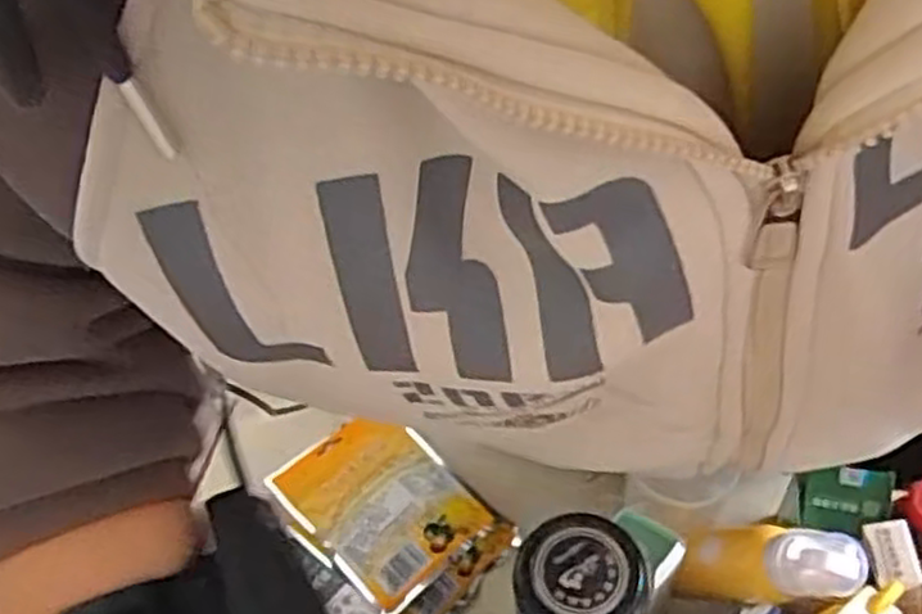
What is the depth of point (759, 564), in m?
0.51
